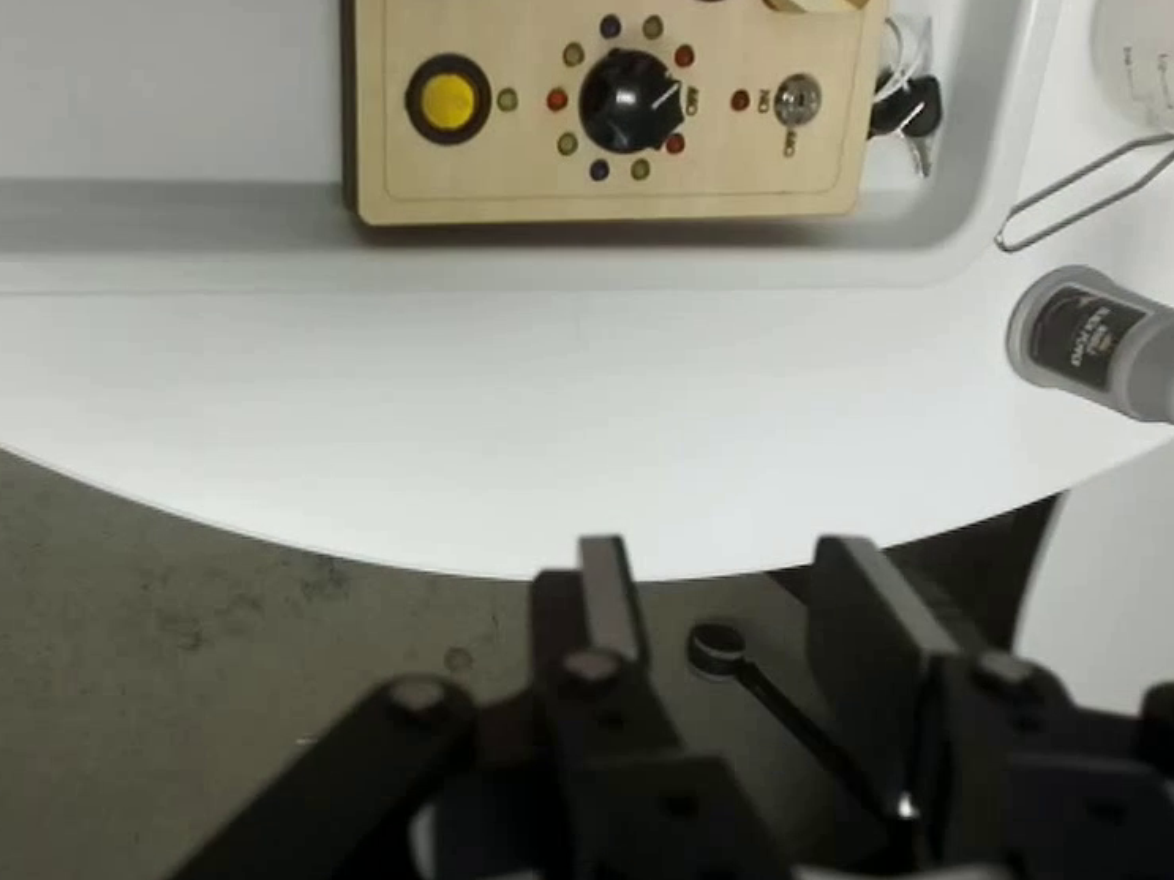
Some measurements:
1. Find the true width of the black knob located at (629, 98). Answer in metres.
0.027 meters
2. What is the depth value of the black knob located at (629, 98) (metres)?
0.310 meters
